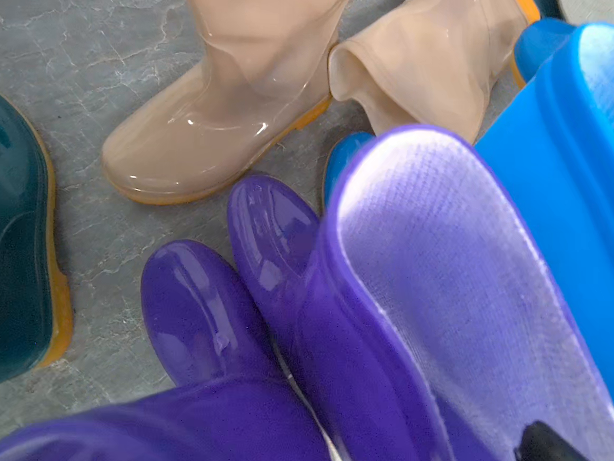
> What's the distance to the spot at pixel (556, 71) from the camera position?
A) 10.1 centimeters
B) 16.8 centimeters
A
> which is deeper the spot at pixel (248, 19) or the spot at pixel (124, 203)
A) the spot at pixel (124, 203)
B) the spot at pixel (248, 19)
A
> what is the distance from camera to the spot at pixel (419, 22) minus the distance to the spot at pixel (569, 145)
A) 39.3 centimeters
B) 23.7 centimeters
B
> the camera and the spot at pixel (27, 349) less than 60 centimeters apart?
A) Yes
B) No
A
> Give me the depth of the spot at pixel (71, 202).
A) 35.6 centimeters
B) 13.3 centimeters
C) 21.7 centimeters
D) 58.3 centimeters
A
> What is the distance between the spot at pixel (71, 202) and the spot at pixel (556, 71), measured point to point?
A) 70.1 centimeters
B) 127.7 centimeters
C) 38.5 centimeters
C
